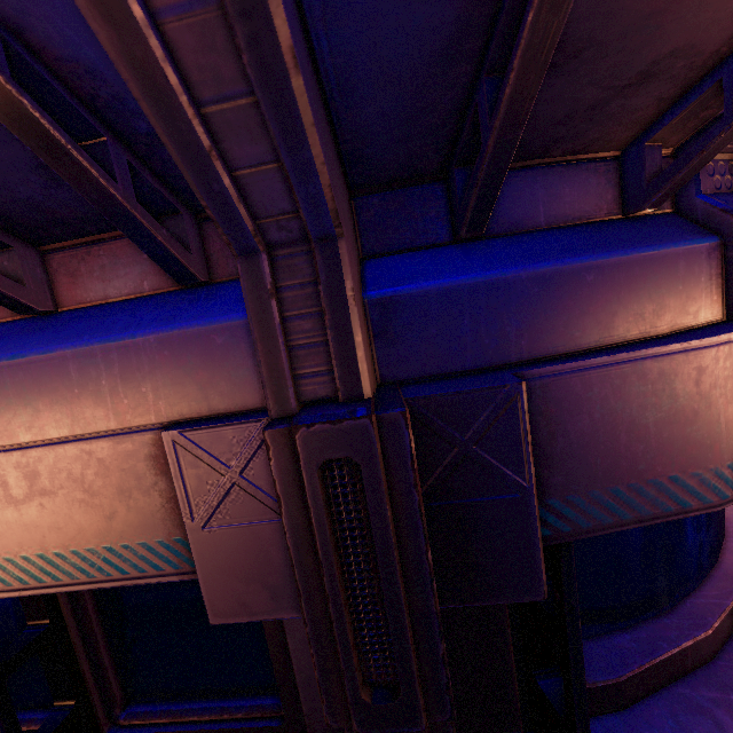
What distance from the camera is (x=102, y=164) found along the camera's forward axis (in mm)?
992

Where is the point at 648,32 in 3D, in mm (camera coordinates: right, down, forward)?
(766, -906, 994)

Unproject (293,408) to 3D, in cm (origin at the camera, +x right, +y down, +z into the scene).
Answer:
(-22, 13, 112)

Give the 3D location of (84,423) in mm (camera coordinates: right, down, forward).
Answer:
(-1070, 215, 1389)

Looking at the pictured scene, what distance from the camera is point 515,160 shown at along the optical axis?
4.59 ft

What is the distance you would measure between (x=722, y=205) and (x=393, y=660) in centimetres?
209

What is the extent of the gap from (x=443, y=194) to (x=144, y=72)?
103 cm

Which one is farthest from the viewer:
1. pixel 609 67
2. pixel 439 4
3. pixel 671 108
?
pixel 671 108

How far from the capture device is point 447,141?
48.8 inches

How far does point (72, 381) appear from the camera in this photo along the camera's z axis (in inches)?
53.7

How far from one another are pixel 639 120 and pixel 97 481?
245 cm

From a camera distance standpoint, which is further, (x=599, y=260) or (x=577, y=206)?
(x=577, y=206)

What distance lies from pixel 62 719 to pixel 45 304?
2469 millimetres

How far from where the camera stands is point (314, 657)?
1140 millimetres

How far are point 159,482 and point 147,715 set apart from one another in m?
2.18

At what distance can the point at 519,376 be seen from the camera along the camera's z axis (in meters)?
1.24

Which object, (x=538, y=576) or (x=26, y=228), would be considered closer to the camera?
(x=538, y=576)

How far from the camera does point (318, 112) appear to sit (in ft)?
2.93

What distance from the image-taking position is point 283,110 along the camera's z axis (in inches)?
29.5

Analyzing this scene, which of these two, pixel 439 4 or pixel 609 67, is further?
pixel 609 67

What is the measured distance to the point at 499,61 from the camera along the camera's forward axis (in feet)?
3.14

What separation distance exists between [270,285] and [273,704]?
2718 millimetres

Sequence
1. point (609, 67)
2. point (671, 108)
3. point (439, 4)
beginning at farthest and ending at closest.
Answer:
point (671, 108), point (609, 67), point (439, 4)
